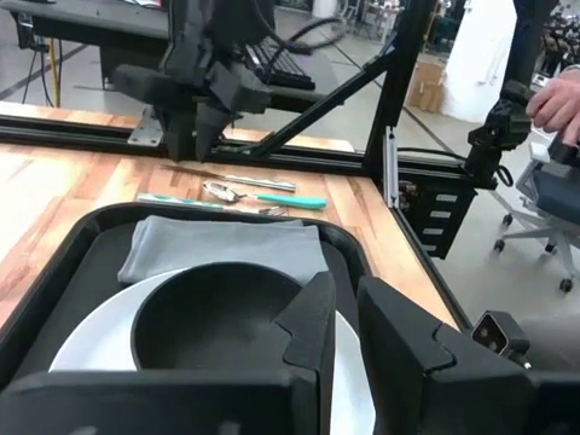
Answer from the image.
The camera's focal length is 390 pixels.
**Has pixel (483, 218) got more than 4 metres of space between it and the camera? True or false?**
False.

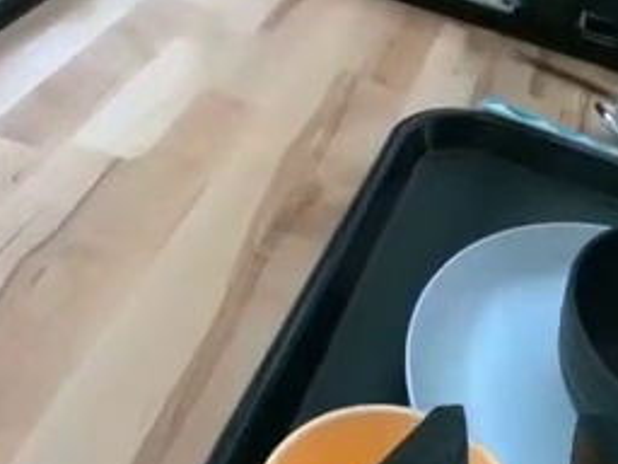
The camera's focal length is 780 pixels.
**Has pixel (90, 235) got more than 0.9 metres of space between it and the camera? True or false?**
False.

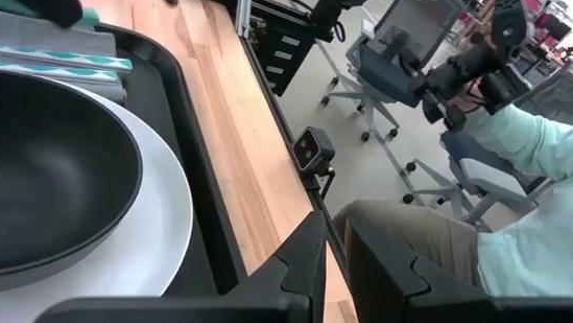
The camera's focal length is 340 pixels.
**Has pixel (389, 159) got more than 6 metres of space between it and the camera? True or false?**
False.

